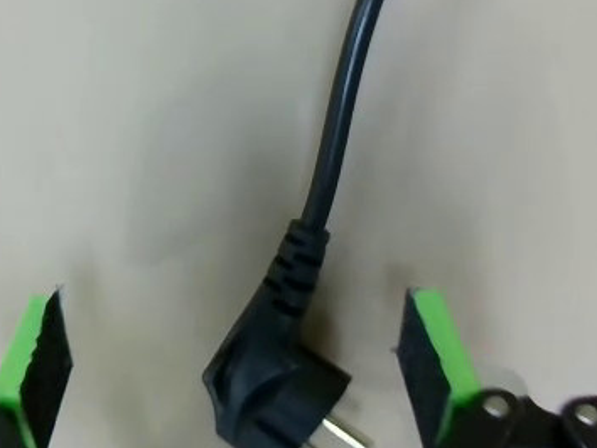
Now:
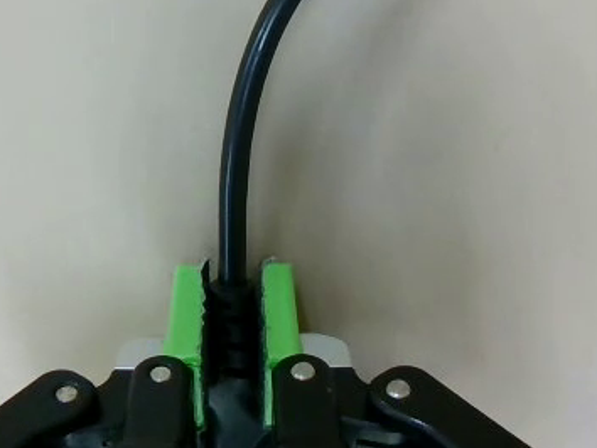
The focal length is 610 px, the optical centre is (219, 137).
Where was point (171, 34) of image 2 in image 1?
[209, 1]
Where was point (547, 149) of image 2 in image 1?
[553, 104]
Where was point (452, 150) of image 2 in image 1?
[469, 105]
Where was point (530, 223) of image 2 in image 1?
[541, 172]
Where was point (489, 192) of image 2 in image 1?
[503, 144]
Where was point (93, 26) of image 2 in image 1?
out of view
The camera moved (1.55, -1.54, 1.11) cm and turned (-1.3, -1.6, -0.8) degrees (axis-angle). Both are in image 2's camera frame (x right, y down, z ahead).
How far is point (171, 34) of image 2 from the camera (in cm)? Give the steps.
Same point in image 1: (209, 1)
Lens distortion: small
With the camera's turn undone = (209, 1) rotated by (1.3, 1.6, 0.8) degrees = (228, -14)
Shift in x = 228 - 171 = 57 px
Pixels from centre = 228 - 219 = 9 px
Depth = (focal length * move right - pixels from centre * move ahead) / shift = (610 * 1.55 - 9 * 1.11) / 57 = (945.5 - 9.99) / 57 = 935.51 / 57 = 16.4 cm
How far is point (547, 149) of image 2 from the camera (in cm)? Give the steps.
Same point in image 1: (553, 104)
Lens distortion: too large to triangulate
Depth by eye: about 15.2 cm
